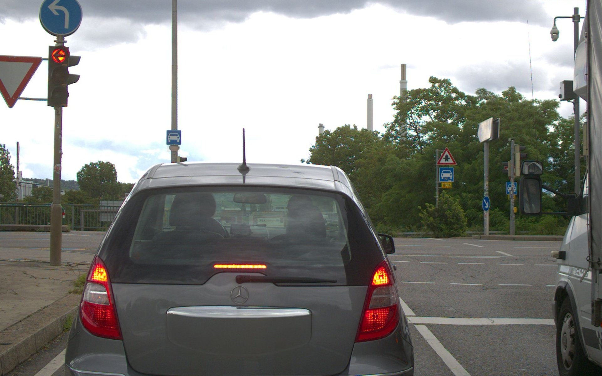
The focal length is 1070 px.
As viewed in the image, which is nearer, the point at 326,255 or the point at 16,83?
the point at 326,255

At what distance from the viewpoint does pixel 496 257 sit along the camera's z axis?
2126 cm

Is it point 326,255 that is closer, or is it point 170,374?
point 170,374

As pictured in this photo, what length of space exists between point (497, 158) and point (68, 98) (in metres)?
40.9

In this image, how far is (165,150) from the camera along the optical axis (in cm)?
4332

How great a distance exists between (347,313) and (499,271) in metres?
13.6

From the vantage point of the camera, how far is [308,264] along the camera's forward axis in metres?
5.15

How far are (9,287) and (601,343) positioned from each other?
24.9 feet

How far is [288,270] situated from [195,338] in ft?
2.08

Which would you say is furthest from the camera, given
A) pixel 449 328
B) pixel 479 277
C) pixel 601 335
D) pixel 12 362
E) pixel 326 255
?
pixel 479 277

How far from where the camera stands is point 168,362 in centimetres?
506

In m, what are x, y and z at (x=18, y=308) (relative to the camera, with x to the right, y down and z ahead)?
(-2.77, 1.21, 10.60)

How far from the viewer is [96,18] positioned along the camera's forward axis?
15.5 m

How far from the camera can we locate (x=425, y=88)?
74.0 metres

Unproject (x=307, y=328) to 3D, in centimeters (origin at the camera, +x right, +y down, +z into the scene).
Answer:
(4, 68, 512)

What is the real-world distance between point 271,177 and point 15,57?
10542 millimetres

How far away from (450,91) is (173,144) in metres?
35.2

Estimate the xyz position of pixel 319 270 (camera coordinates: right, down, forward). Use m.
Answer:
(0.11, 0.44, 5.44)

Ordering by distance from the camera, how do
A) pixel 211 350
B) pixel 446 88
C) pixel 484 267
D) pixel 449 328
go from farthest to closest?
pixel 446 88 → pixel 484 267 → pixel 449 328 → pixel 211 350

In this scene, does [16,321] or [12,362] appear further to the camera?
[16,321]

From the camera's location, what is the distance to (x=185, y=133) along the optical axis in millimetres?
43517

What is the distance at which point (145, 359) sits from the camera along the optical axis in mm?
5056

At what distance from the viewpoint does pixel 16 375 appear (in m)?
7.76
